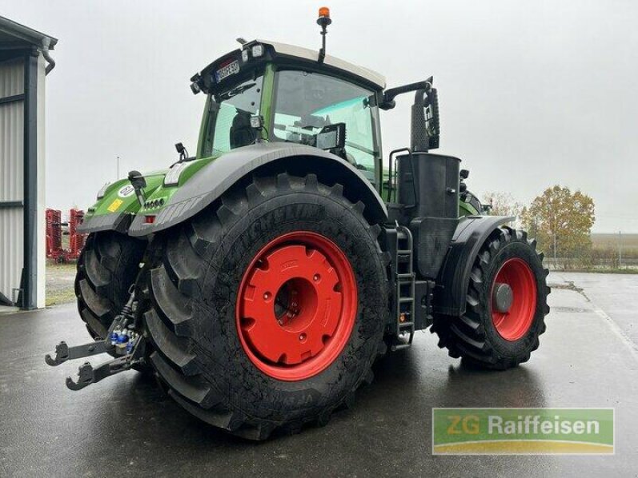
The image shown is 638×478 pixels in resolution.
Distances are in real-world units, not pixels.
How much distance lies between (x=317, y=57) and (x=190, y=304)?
6.83ft

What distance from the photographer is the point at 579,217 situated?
23669 mm

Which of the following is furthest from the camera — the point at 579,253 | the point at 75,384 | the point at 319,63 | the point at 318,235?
the point at 579,253

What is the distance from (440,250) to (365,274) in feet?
3.64

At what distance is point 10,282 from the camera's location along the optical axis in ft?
25.6

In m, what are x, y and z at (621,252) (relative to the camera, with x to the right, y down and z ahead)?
(14.22, 0.66, 21.33)

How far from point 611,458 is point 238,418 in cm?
199

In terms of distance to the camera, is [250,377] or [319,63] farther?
[319,63]

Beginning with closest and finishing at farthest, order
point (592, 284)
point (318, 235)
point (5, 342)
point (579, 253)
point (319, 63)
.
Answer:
point (318, 235) < point (319, 63) < point (5, 342) < point (592, 284) < point (579, 253)

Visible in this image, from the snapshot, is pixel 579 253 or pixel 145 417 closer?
pixel 145 417

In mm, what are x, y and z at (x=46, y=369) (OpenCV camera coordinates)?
(-2388, 1148, 3976)

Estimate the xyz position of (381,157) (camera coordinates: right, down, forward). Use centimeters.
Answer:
(54, -70, 393)

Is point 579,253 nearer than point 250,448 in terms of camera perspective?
No

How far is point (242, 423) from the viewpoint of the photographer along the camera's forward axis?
93.7 inches

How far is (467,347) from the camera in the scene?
3.86m

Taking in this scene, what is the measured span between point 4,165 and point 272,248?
764cm

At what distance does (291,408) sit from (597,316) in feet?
21.2

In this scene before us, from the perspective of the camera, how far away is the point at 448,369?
403cm

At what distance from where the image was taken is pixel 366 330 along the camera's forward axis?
114 inches

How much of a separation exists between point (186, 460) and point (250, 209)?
1339mm

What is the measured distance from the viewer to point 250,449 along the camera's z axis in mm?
2426

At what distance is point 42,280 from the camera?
7644 mm

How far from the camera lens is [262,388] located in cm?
244
